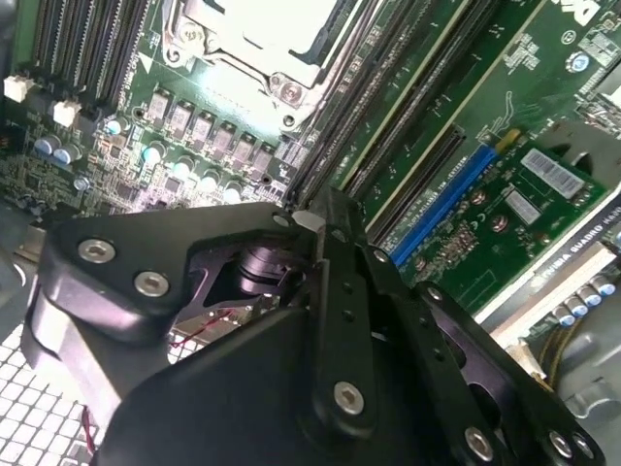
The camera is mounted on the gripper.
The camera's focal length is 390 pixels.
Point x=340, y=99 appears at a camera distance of 17.0 cm.
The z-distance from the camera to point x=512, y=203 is 14.6 cm.
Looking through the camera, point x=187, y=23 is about 15.2 cm away.
